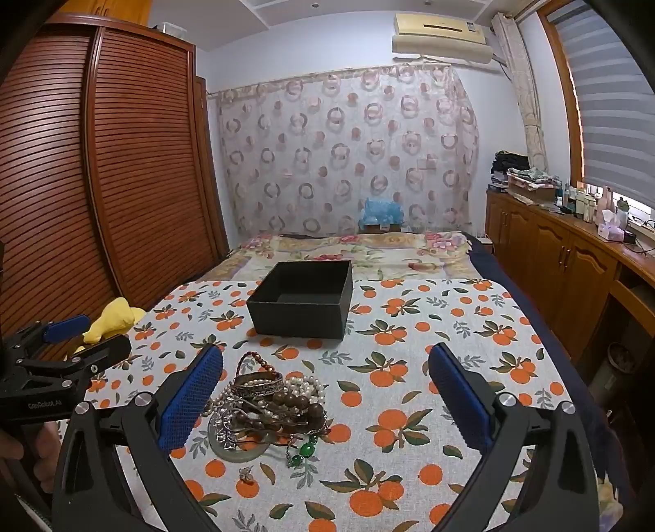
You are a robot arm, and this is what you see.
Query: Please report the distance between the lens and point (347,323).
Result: Estimated at 35.3cm.
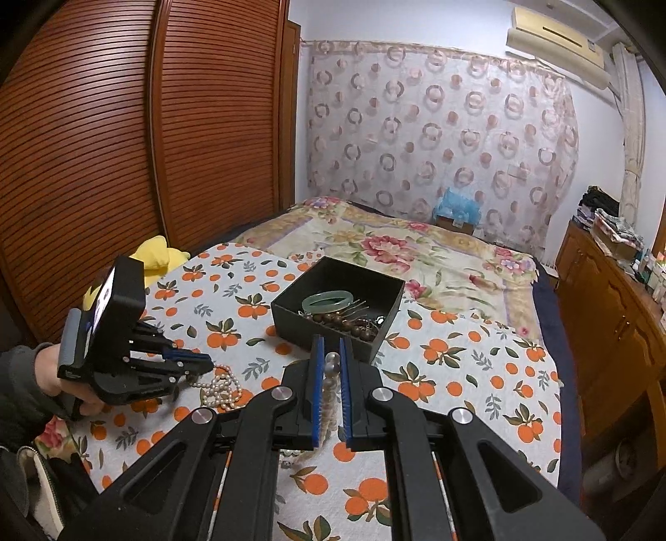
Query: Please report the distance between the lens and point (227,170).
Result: Estimated at 102.5cm.
